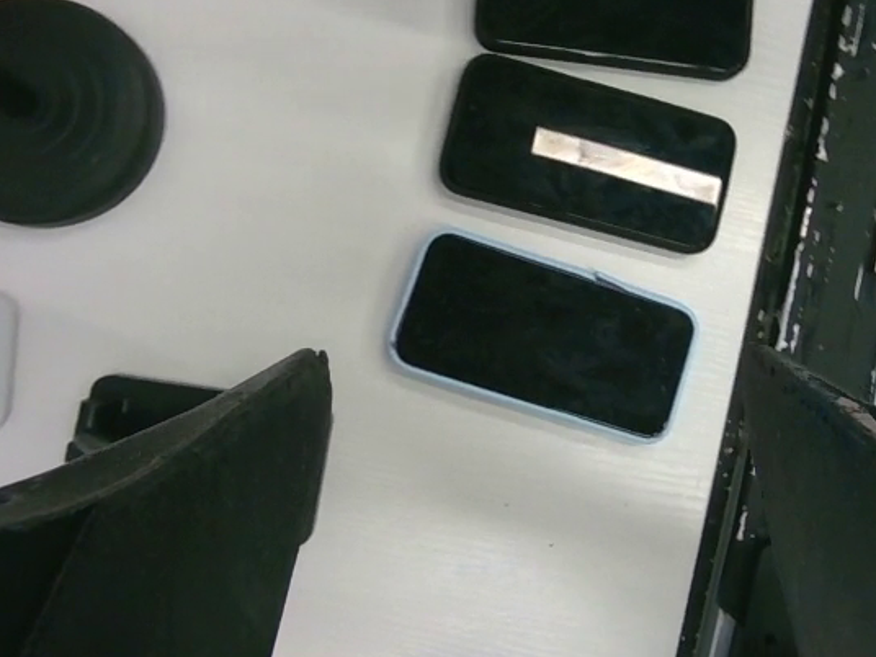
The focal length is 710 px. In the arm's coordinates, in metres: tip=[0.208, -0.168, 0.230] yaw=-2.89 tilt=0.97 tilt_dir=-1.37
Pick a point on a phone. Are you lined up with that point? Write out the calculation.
Phone: at (520, 330)
Spot straight below the gripper: (505, 347)
Offset right in the image ≈ 0.007 m
Offset up in the image ≈ 0.007 m
Image right, in the arm's axes = (cos(yaw), sin(yaw)) = (cos(-2.89), sin(-2.89)) = (-0.969, -0.249)
Image up, in the arm's axes = (-sin(yaw), cos(yaw)) = (0.249, -0.969)
Move = offset right · image right + offset up · image up = 0.007 · (-0.969, -0.249) + 0.007 · (0.249, -0.969) = (-0.005, -0.009) m
Target = tip + move = (0.208, -0.168) + (-0.005, -0.009) = (0.203, -0.177) m
Length of the move = √((-0.005)² + (-0.009)²) = 0.010 m
Lined up (within 0.02 m)? 0.010 < 0.02, so yes
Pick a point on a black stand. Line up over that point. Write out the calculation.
Black stand: at (35, 92)
Spot straight below the gripper: (505, 347)
Offset right in the image ≈ -0.221 m
Offset up in the image ≈ 0.120 m
Image right, in the arm's axes = (cos(yaw), sin(yaw)) = (cos(-2.89), sin(-2.89)) = (-0.969, -0.249)
Image up, in the arm's axes = (-sin(yaw), cos(yaw)) = (0.249, -0.969)
Move = offset right · image right + offset up · image up = -0.221 · (-0.969, -0.249) + 0.120 · (0.249, -0.969) = (0.244, -0.061) m
Target = tip + move = (0.208, -0.168) + (0.244, -0.061) = (0.452, -0.229) m
Length of the move = √(0.244² + (-0.061)²) = 0.252 m
Already lined up (within 0.02 m)? 0.252 ≥ 0.02, so no
